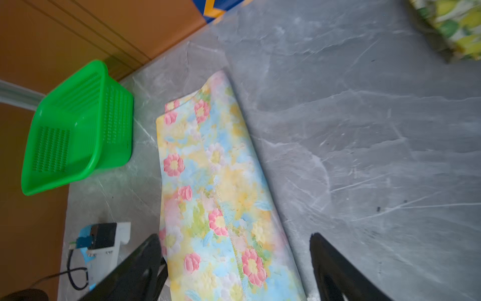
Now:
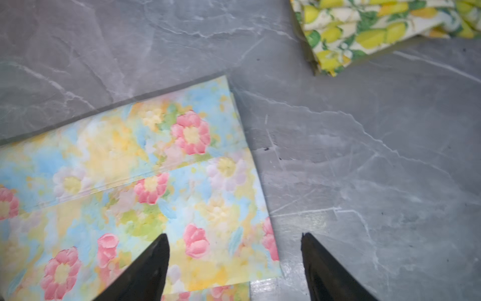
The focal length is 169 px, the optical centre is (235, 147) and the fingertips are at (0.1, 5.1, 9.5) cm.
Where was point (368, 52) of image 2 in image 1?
out of view
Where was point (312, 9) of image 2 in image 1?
[446, 1]
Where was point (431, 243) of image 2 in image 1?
out of view
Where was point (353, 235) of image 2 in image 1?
out of view
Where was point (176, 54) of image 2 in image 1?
[290, 70]
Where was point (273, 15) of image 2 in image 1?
[386, 18]
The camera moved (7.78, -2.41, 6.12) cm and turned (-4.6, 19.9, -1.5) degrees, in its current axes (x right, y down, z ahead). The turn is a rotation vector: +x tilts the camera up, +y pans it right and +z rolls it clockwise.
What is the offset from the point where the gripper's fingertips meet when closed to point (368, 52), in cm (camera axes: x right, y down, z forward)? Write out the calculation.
In image 1: out of view, so can't triangulate
Depth ≈ 16.4 cm
Right of the camera ≈ 13.1 cm
Down from the camera ≈ -8.6 cm
Offset = (right, down, depth) - fingertips = (13.1, -8.6, 16.4) - (0.1, 5.1, 9.5) = (13.0, -13.7, 6.9) cm
Between the fingers? no
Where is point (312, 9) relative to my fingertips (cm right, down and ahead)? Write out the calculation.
In image 1: (446, 1)
Lens distortion: small
With the camera's turn undone = (446, 1) rotated by (4.6, -19.9, 1.5) degrees = (348, 26)
Disparity in x = 348 - 312 = 36 px
Pixels from centre = 348 - 235 = 113 px
Depth = (focal length × move right - pixels from centre × move ahead) / disparity = (169 × 7.78 - 113 × 6.12) / 36 = (1314.82 - 691.56) / 36 = 623.26 / 36 = 17.3 cm
Right of the camera ≈ 7.9 cm
Down from the camera ≈ -13.2 cm
Offset = (right, down, depth) - fingertips = (7.9, -13.2, 17.3) - (0.1, 5.1, 9.5) = (7.8, -18.3, 7.8) cm
Between the fingers? no
